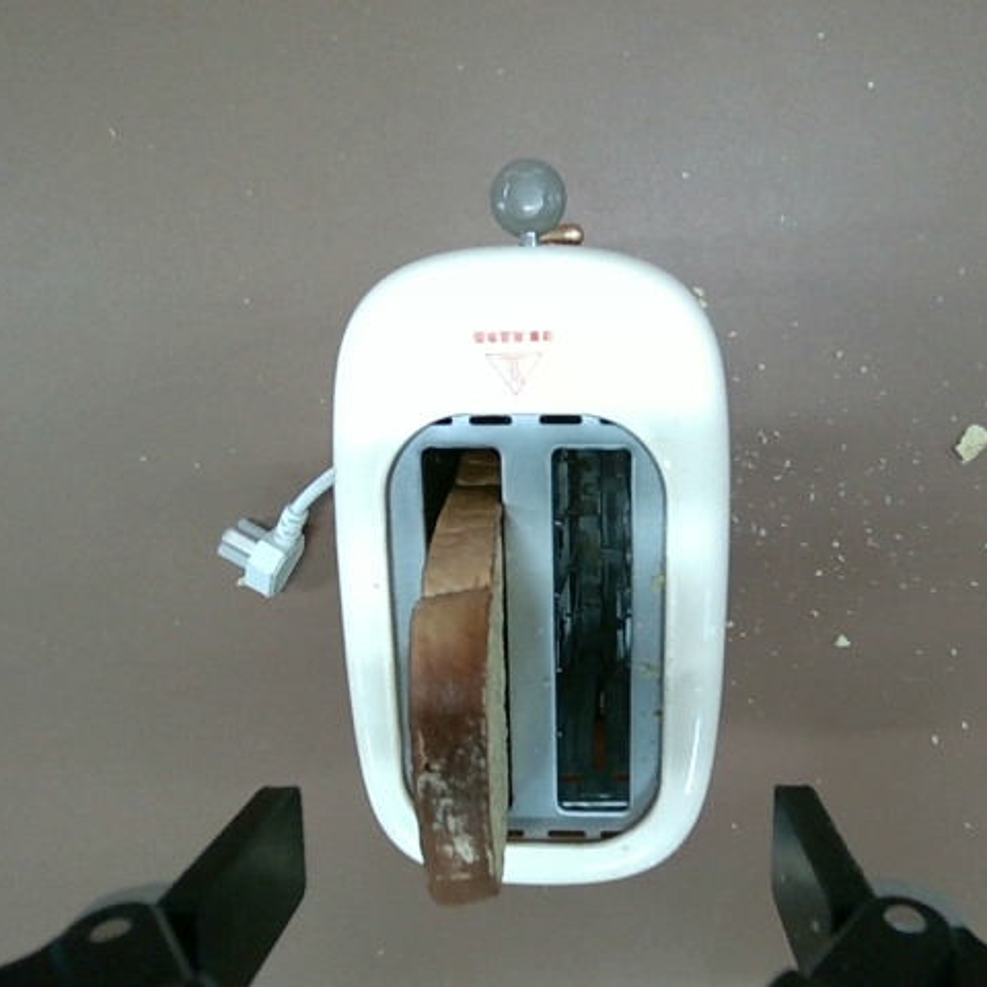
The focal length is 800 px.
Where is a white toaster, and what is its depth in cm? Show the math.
Location: (527, 412)
Edges: (519, 163), (546, 882)
Size in the image = √((546 − 519)² + (882 − 163)²) = 720 px
Actual size ≈ 24.4 cm
Distance = focal length × actual size / size in the image = 800 × 24.4 / 720 = 27.1 cm
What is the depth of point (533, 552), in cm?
26.0
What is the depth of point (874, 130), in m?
0.373
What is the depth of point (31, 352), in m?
0.410
